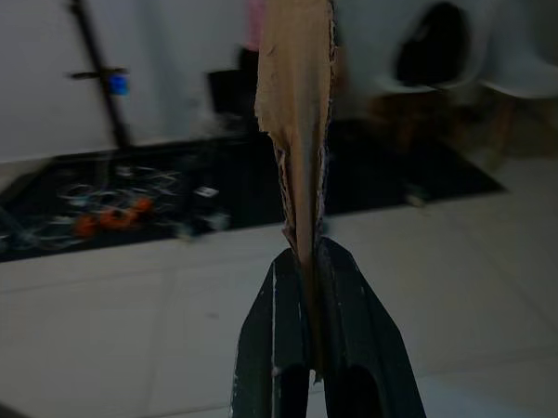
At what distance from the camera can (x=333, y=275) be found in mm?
85

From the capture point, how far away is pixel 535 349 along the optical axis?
923 millimetres

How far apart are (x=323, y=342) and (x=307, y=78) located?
0.072 metres

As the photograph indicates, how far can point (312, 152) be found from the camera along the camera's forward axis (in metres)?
0.110

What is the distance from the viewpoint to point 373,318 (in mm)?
78

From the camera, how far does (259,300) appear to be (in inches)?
3.57

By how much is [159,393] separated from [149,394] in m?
0.024

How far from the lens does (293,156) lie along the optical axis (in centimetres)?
11.1

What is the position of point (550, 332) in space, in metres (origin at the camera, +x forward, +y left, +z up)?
(0.951, -0.674, -0.306)

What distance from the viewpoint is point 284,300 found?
80 mm

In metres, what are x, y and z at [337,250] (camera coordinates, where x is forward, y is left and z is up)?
(0.093, -0.014, -0.010)

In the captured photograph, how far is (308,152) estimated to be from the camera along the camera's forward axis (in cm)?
11.0

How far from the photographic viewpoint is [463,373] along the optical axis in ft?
2.943

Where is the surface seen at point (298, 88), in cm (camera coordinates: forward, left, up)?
(11.0, -0.6, 3.5)
